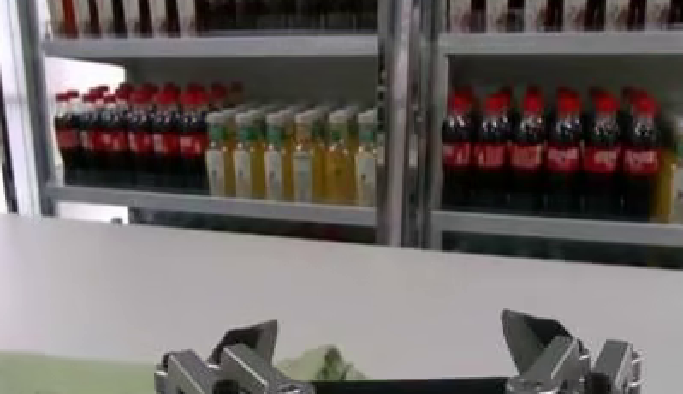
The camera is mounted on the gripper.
Need depth of point (528, 38) from the camera. Give it in meters.
1.063 meters.
Where along the depth axis is point (540, 141), counting from the camera? Give it in meters.
1.104 meters.
Determine whether point (122, 297) or point (466, 221) is closer to the camera.
Point (122, 297).
How far is point (502, 281) located from point (540, 141)? Give it in meters.
0.576 meters.
Between point (646, 345) and point (502, 281), how much farther out is the latter? Give it in meters.
0.141 meters.
How far away does point (237, 322) sit from the point where this was shot? Give it in meters.
0.530 meters.
